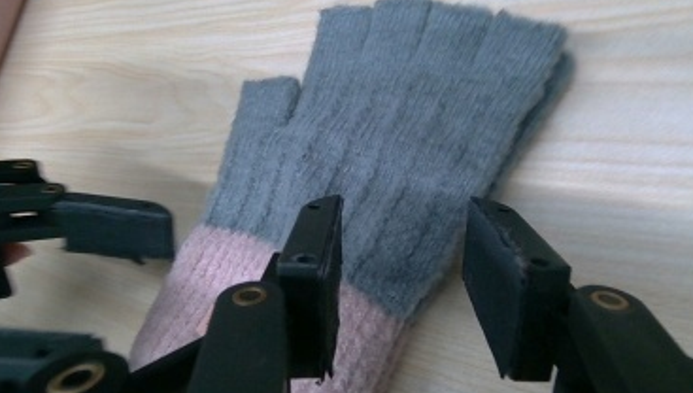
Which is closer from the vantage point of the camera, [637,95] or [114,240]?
[637,95]

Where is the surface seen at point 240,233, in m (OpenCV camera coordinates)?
(-0.039, 0.014, 0.153)

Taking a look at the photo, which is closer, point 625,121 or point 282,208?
point 625,121

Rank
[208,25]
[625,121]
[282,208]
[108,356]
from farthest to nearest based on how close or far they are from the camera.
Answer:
[208,25] > [282,208] > [625,121] > [108,356]

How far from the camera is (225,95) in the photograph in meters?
0.207

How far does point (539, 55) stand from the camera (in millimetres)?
128

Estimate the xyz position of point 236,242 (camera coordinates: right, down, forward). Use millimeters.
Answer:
(-40, 17, 151)

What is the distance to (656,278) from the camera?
10.8 centimetres

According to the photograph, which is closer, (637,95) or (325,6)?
(637,95)

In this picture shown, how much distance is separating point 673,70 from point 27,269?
33.4 centimetres

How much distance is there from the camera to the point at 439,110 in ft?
0.459

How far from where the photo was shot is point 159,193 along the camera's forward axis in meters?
0.214

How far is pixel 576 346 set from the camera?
0.060 meters

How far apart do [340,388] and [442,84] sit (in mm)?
105

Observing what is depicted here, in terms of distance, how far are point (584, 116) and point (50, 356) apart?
0.155m

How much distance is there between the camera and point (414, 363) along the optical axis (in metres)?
0.133

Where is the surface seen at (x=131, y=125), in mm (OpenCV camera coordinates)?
(-123, -40, 239)

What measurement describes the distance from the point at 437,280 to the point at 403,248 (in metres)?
0.015

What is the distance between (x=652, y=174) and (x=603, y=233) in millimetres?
21

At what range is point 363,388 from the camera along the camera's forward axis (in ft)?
0.412

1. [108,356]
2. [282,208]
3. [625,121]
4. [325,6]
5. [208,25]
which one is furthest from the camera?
[208,25]

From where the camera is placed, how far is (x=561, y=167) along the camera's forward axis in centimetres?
12.5

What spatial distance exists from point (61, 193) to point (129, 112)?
0.327 ft
